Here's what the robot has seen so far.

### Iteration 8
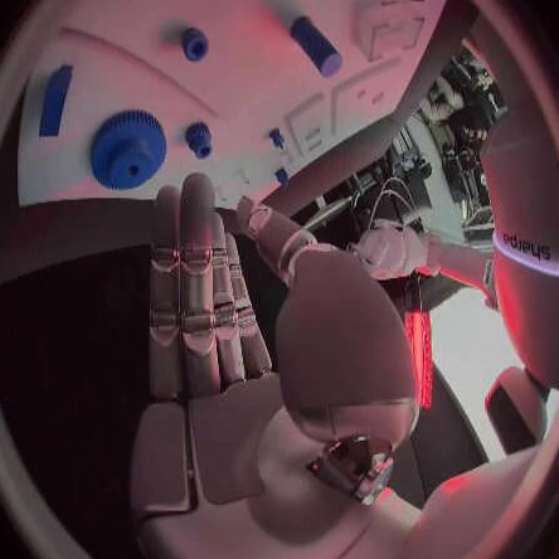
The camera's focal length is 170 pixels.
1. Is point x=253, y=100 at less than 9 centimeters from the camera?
No.
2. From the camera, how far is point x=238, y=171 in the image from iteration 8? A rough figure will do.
I'd estimate 22 centimeters.

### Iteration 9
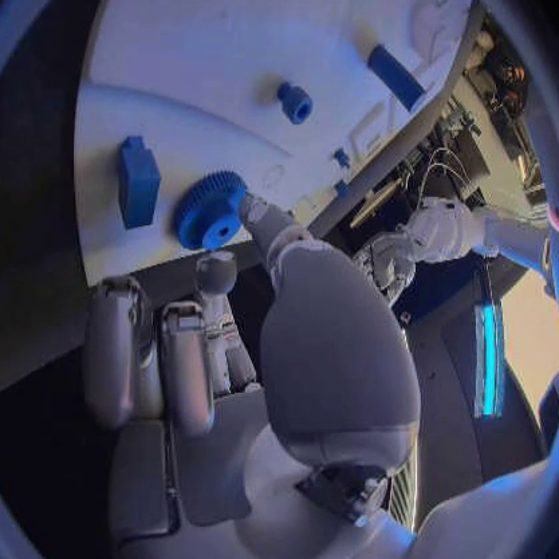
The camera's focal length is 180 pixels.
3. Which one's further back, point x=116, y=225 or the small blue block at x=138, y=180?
Looks like point x=116, y=225.
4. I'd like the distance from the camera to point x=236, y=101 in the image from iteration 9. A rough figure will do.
The depth is 7 centimeters.
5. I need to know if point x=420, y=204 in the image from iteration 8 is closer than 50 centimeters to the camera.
No.
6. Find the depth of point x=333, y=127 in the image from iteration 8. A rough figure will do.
About 22 centimeters.
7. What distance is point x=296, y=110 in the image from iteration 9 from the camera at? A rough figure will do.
Roughly 7 centimeters from the viewpoint.
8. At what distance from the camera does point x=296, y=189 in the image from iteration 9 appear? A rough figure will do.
The depth is 21 centimeters.
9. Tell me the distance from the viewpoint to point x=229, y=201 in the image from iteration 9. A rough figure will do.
I'd say 11 centimeters.
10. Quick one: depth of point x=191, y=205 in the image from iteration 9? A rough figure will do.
10 centimeters.
